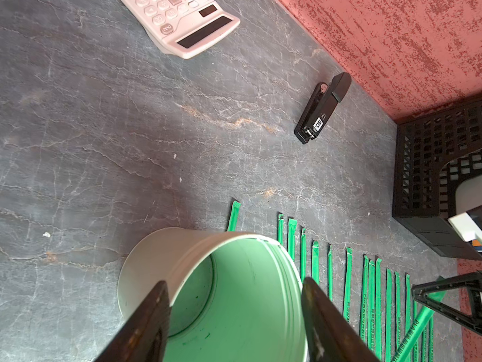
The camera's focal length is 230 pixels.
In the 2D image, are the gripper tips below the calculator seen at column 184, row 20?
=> Yes
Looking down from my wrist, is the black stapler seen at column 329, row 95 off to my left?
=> No
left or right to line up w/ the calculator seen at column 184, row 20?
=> left
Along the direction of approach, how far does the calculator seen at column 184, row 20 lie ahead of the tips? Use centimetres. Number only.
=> 28.6
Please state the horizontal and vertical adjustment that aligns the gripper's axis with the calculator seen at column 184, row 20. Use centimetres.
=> left by 6.7, up by 10.5
